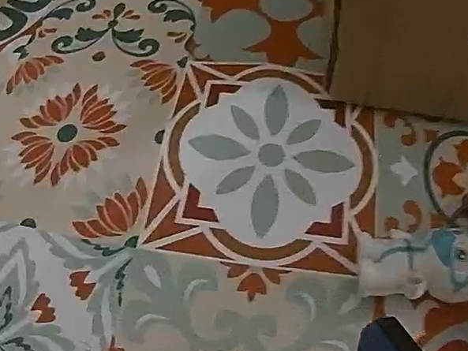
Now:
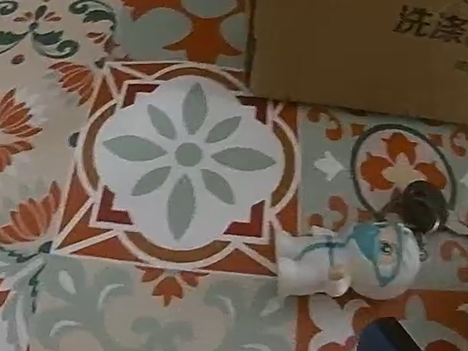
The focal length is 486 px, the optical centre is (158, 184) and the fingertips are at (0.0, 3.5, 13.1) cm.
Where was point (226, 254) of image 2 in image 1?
[308, 253]
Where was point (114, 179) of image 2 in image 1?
[199, 177]
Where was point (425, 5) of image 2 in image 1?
out of view
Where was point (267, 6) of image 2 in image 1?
[350, 15]
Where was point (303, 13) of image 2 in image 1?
[386, 22]
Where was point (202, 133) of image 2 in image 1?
[284, 134]
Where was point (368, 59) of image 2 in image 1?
[445, 68]
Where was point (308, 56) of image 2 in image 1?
[388, 64]
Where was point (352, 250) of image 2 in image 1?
[430, 255]
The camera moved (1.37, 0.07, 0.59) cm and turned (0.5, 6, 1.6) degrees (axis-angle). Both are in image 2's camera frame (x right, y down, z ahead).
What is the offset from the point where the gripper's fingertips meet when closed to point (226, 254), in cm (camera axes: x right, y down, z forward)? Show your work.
Match in image 1: (308, 253)
Lens distortion: too large to triangulate
Depth ~ 17.6 cm
Right of the camera = (x - centre x) * depth / focal length = (226 - 158) * 17.6 / 486 = 2.5 cm
Down from the camera = (y - centre y) * depth / focal length = (254 - 184) * 17.6 / 486 = 2.5 cm
From the fingertips = (right, down, depth) - fingertips = (2.5, 2.5, 17.6) - (0.0, 3.5, 13.1) = (2.5, -1.0, 4.5) cm
If I closed now, would that point be between the fingertips? no
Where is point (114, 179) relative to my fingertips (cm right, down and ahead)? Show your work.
Match in image 1: (199, 177)
Lens distortion: small
Without the rotation = (199, 177) rotated by (-0.5, -6, -1.6) degrees = (148, 181)
Disparity in x = 148 - 114 = 34 px
Pixels from centre = 148 - 158 = -10 px
Depth = (focal length * move right - pixels from centre * move ahead) / disparity = (486 * 1.37 - (-10) * 0.59) / 34 = (665.82 - (-5.9)) / 34 = 671.72 / 34 = 19.8 cm
Right of the camera = (x - centre x) * depth / focal length = (114 - 158) * 19.8 / 486 = -1.8 cm
Down from the camera = (y - centre y) * depth / focal length = (179 - 184) * 19.8 / 486 = -0.2 cm
From the fingertips = (right, down, depth) - fingertips = (-1.8, -0.2, 19.8) - (0.0, 3.5, 13.1) = (-1.8, -3.7, 6.7) cm
If I closed now, would that point be between the fingertips? no
